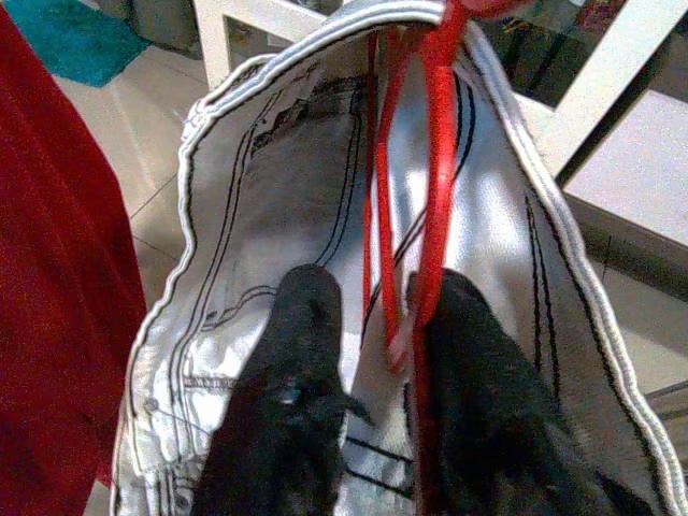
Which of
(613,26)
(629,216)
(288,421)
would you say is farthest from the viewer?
(629,216)

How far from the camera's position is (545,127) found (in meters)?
0.671

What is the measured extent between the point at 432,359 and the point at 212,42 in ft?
2.899

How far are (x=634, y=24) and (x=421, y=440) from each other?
0.641 metres

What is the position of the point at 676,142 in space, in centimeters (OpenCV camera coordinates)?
(47.2, -15.7, 61.5)

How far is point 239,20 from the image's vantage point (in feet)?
2.528

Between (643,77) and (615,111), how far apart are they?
58 millimetres

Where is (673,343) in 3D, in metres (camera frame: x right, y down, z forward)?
(0.686, 0.187, 0.903)

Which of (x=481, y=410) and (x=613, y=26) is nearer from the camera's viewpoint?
(x=481, y=410)

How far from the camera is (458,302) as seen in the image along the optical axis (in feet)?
0.251

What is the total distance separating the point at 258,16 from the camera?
0.740m

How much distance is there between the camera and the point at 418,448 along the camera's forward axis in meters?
0.074

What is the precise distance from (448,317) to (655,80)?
669 mm

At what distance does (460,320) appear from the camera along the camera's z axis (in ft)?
0.238

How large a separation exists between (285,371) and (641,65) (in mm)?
673

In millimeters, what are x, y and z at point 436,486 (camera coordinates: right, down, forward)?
(15, 37, 69)

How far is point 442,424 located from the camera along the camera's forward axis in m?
0.066

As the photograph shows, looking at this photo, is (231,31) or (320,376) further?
(231,31)

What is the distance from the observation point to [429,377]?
74 mm

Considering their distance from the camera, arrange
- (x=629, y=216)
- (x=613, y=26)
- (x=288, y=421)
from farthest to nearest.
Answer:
(x=629, y=216)
(x=613, y=26)
(x=288, y=421)

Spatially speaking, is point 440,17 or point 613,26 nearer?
point 440,17

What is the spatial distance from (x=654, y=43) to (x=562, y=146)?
0.591 feet

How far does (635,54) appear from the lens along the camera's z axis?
54.4 centimetres
